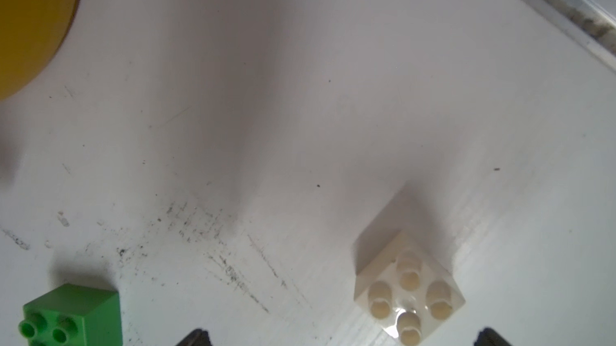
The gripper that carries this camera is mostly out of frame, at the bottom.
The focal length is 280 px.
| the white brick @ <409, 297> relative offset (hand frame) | Right: 2.5 cm, up: 0.3 cm, forward: 1.6 cm. |
